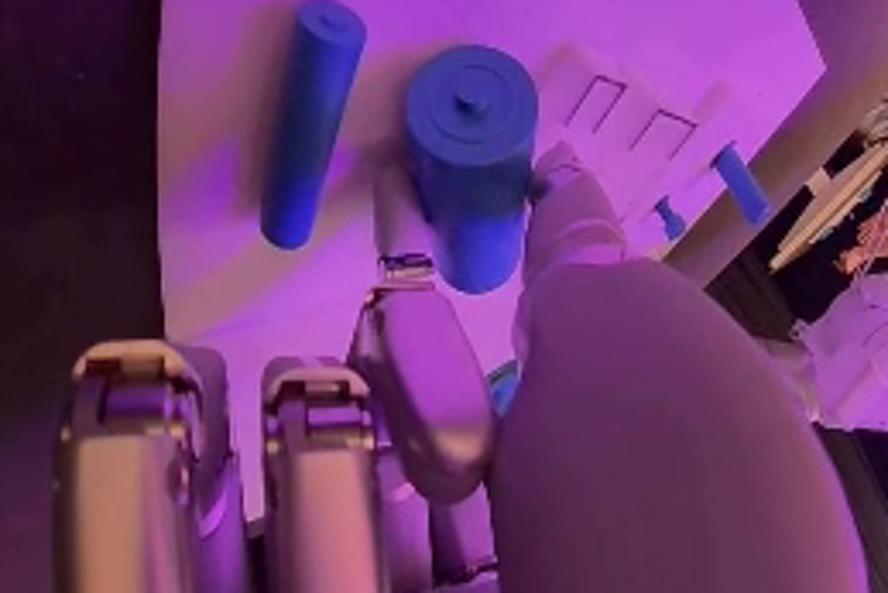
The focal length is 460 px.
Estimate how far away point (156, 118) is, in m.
0.080
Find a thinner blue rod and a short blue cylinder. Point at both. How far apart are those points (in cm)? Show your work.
Thinner blue rod: at (310, 121), depth ~ 8.7 cm
Short blue cylinder: at (471, 145), depth ~ 10.4 cm
Gap in the image plane ~ 3.2 cm
Depth gap = 10.4 - 8.7 = 1.7 cm
Distance = sqrt(gap in the image plane**2 + depth gap**2) = sqrt(3.2**2 + 1.7**2) = 3.6 cm
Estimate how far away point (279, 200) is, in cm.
9.9
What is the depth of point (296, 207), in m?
0.100
